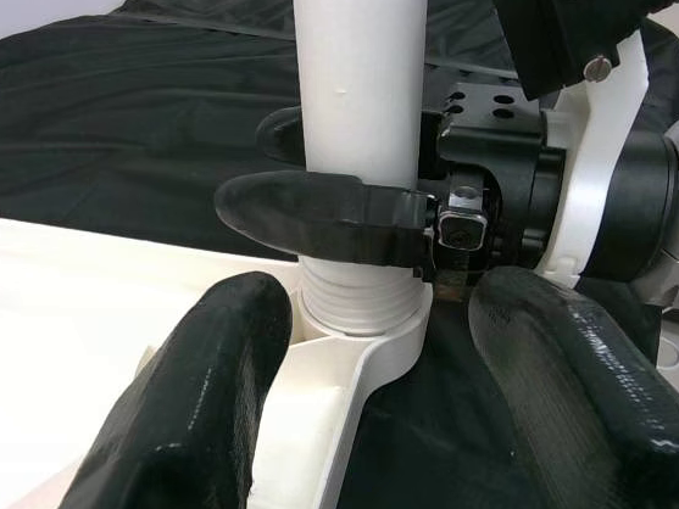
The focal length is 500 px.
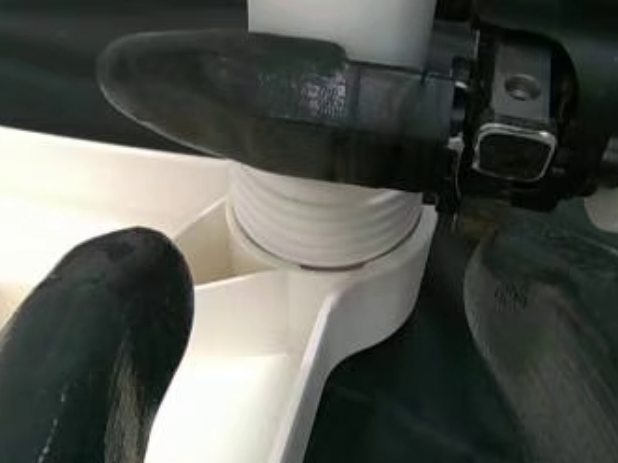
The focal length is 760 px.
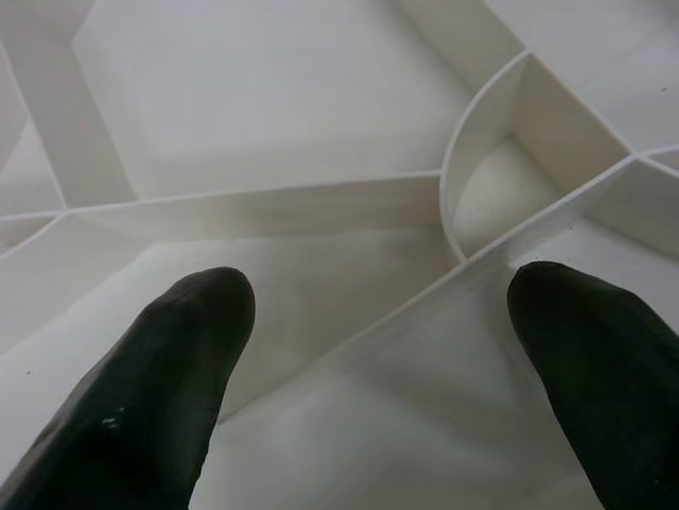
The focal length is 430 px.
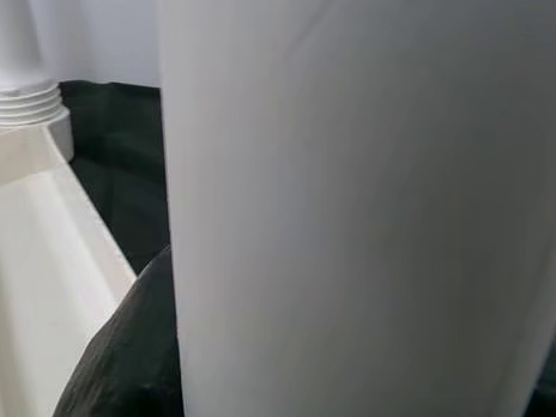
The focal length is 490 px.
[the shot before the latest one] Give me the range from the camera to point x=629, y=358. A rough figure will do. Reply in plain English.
The camera depth at point x=629, y=358 is 63 millimetres.

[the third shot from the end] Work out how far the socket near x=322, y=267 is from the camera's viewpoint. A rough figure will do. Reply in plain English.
The z-distance from the camera to the socket near x=322, y=267 is 189 millimetres.

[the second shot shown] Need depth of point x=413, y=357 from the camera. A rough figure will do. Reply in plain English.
The distance from the camera to point x=413, y=357 is 211 millimetres.

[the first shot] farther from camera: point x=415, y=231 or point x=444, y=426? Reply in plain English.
Of point x=415, y=231 and point x=444, y=426, the more remote from the camera is point x=444, y=426.

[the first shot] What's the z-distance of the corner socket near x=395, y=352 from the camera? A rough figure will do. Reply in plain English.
The corner socket near x=395, y=352 sits 205 millimetres from the camera.

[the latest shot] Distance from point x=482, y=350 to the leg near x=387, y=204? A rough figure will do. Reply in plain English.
Going straight from the leg near x=387, y=204 to point x=482, y=350 covers 22 millimetres.

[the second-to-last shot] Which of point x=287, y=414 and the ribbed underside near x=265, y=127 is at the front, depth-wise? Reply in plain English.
Between the ribbed underside near x=265, y=127 and point x=287, y=414, the nearer to the camera turns out to be point x=287, y=414.

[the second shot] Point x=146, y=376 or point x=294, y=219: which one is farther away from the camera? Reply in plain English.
From the camera's viewpoint, the farther of point x=146, y=376 and point x=294, y=219 is point x=294, y=219.

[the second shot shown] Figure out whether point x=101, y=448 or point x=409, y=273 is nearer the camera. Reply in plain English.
In the comparison between point x=409, y=273 and point x=101, y=448, the closer to the camera is point x=101, y=448.

